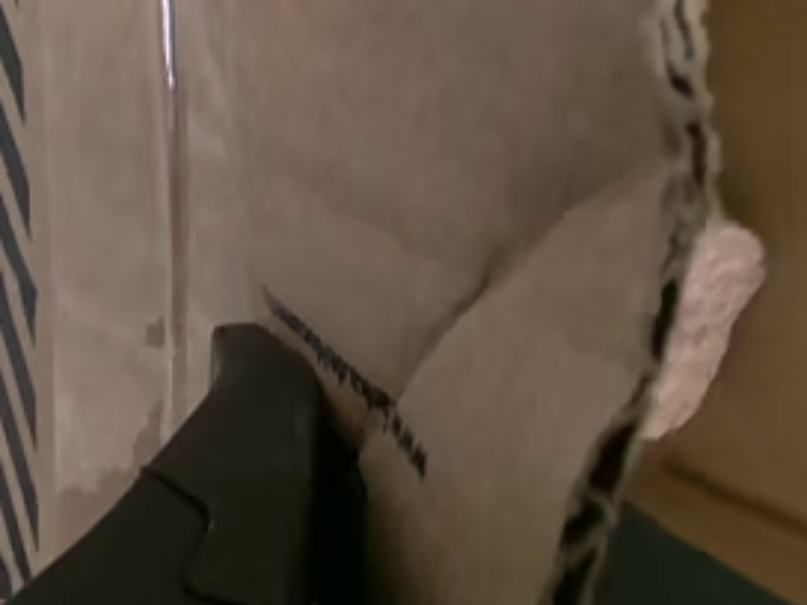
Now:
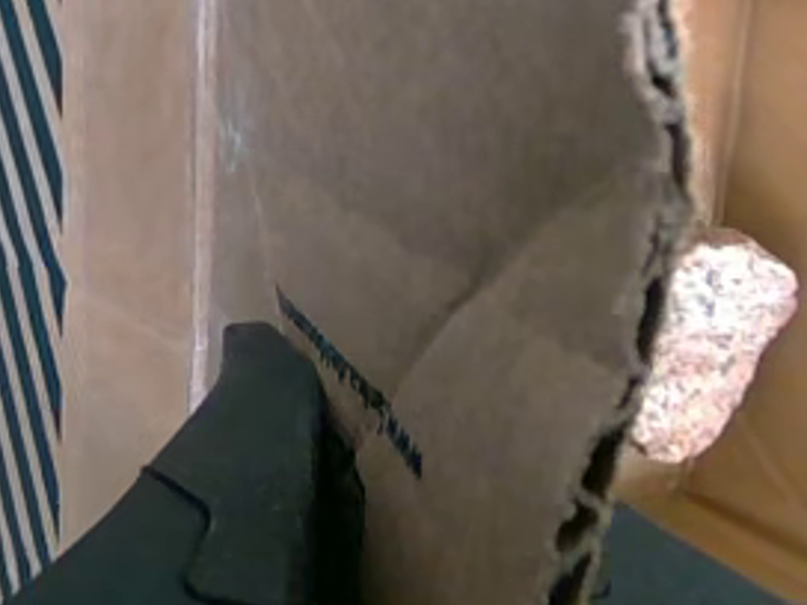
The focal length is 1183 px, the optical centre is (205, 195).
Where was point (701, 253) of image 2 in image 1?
hidden
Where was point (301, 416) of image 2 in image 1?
on the gripper
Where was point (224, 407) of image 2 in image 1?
on the gripper
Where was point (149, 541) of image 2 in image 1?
on the gripper
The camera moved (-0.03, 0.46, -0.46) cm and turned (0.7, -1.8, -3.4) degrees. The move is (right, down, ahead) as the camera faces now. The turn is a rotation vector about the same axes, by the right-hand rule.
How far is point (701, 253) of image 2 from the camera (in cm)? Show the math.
Match in image 1: hidden, so can't triangulate
Depth by eye ≈ 29.9 cm
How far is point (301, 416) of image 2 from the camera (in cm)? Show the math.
Match in image 1: it moves with the camera, so can't triangulate
Depth by eye ≈ 8.3 cm
